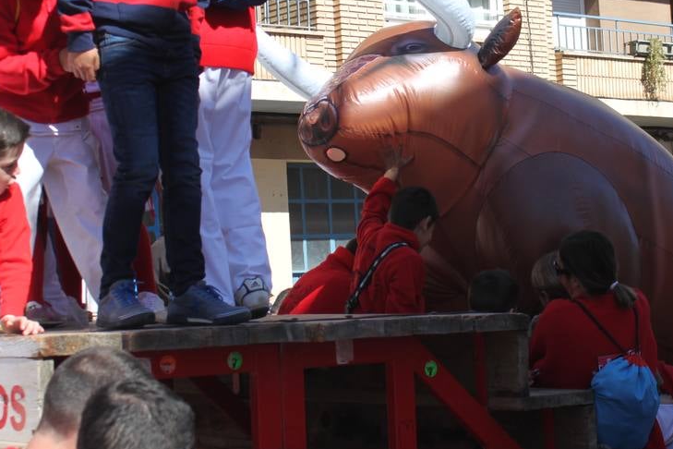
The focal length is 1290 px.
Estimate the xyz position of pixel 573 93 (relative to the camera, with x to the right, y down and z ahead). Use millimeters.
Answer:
(1178, -648, 6307)

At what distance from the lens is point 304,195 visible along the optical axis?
53.0ft

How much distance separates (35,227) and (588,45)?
14607 mm

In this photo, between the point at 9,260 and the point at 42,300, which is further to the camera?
the point at 42,300

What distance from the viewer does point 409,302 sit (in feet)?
17.2

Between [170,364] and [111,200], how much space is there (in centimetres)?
76

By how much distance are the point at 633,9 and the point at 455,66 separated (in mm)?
13883

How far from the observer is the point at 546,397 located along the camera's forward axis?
456cm

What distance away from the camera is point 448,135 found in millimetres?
5923

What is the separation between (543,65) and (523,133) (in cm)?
1127

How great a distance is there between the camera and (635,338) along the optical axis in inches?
200

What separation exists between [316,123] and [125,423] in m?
3.66

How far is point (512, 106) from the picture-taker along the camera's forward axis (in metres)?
6.07

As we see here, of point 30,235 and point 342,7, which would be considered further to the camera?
point 342,7

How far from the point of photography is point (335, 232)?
53.7 feet

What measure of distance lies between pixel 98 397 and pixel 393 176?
3616mm

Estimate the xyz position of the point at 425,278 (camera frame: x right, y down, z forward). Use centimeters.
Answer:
(39, 24, 568)

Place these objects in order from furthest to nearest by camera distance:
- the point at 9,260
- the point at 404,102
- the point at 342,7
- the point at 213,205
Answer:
the point at 342,7 → the point at 404,102 → the point at 213,205 → the point at 9,260

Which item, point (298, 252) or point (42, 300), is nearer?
point (42, 300)

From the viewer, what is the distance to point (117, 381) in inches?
97.5

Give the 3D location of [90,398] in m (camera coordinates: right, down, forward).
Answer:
(-0.46, 0.33, 2.49)

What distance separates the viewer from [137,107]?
166 inches

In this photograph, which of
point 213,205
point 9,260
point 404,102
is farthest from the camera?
point 404,102
